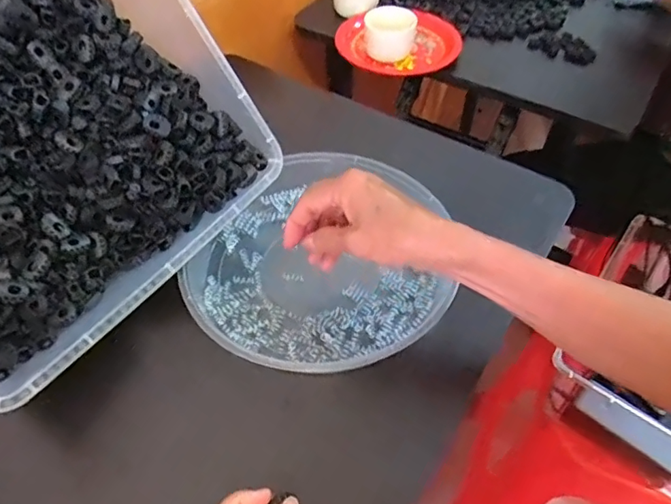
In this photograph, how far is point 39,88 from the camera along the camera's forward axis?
1.333ft

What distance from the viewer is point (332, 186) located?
0.39m

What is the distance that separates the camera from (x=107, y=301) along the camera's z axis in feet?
1.29

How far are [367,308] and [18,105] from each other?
0.32 metres

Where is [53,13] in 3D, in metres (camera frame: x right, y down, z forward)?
(-0.229, -0.194, 0.427)

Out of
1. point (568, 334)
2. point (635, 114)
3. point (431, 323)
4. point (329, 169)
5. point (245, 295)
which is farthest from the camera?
point (635, 114)

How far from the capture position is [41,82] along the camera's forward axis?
41.4cm

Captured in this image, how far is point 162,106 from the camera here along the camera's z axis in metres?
0.44

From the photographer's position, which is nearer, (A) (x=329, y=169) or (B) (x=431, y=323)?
(B) (x=431, y=323)

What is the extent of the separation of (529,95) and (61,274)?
0.69 metres

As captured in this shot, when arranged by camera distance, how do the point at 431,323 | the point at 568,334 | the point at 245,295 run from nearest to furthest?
the point at 568,334
the point at 431,323
the point at 245,295

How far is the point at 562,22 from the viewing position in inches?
30.78

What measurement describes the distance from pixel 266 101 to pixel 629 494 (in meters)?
0.67

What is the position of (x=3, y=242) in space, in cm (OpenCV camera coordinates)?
(-24.3, -0.7, 38.4)

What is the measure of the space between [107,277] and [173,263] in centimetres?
5.7

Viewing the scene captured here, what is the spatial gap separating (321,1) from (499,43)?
268mm

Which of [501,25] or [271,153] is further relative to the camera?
[501,25]

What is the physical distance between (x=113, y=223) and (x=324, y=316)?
0.611ft

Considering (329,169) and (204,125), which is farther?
(329,169)

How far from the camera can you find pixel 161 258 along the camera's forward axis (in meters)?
0.42

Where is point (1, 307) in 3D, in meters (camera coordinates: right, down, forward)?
(-0.226, 0.037, 0.355)

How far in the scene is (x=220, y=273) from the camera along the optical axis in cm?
46.9

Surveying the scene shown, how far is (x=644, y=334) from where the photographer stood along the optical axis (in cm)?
34.4
